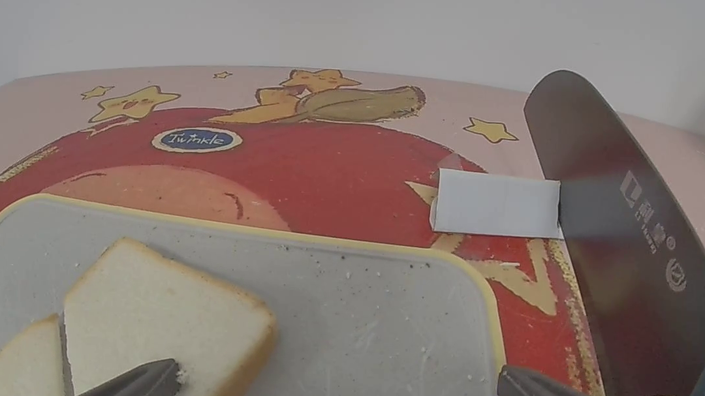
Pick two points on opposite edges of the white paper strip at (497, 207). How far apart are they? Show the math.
Real span ≈ 2.7 cm
Edges: (495, 234), (500, 175)
Span in the image = √((500 − 495)² + (234 − 175)²) = 59 px
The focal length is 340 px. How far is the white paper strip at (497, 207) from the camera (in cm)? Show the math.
Distance from the camera = focal length × real span / span in the image = 340 × 2.7 / 59 = 15.6 cm
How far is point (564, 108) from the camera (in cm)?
12.8
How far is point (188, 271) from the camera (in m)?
0.118
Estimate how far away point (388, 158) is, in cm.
20.8
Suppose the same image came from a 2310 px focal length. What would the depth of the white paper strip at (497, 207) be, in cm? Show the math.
Distance from the camera = focal length × real span / span in the image = 2310 × 2.7 / 59 = 105.7 cm
